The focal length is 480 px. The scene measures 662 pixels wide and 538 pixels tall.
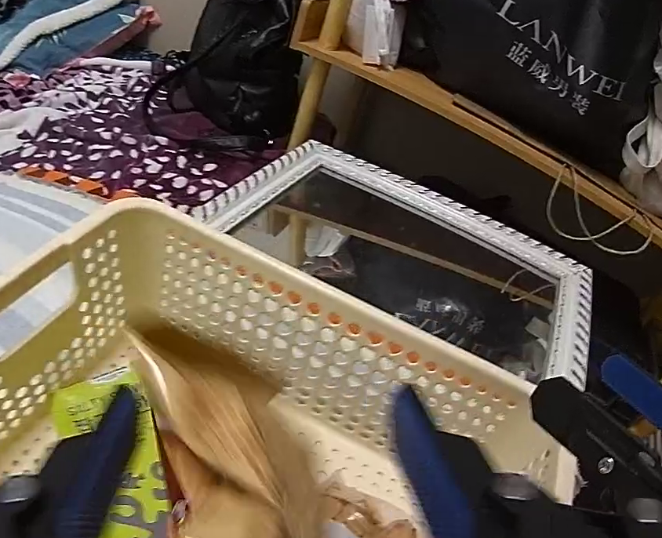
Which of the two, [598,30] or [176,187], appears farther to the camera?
[176,187]

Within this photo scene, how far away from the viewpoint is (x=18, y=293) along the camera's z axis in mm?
205

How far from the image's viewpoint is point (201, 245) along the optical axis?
0.27 metres

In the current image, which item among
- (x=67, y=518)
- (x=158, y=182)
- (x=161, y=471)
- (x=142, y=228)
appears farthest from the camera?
(x=158, y=182)

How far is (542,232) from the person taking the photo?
0.90 metres

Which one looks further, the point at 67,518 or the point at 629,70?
the point at 629,70

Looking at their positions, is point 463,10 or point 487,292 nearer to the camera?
point 487,292

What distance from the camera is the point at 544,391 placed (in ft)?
0.50

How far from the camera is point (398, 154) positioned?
0.96m

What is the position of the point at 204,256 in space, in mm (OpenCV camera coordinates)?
(-73, -8, 271)

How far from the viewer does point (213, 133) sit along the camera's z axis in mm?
771

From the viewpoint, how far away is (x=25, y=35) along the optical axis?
0.80m

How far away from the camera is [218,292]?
28.2cm

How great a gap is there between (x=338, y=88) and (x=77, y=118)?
0.50 m

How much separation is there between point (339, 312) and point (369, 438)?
0.313 ft

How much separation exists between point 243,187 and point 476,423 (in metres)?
0.37

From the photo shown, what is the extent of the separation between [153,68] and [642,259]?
107.3 centimetres

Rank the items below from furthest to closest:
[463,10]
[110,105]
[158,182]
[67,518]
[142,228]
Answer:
[110,105]
[158,182]
[463,10]
[142,228]
[67,518]

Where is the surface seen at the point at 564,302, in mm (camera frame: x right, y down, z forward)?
(264, 36, 498)

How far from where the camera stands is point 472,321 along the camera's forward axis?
46.0 centimetres

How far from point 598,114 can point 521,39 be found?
12.9 cm

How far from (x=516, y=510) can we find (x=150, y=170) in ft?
2.25

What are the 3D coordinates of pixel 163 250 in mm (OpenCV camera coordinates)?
(-102, -11, 282)
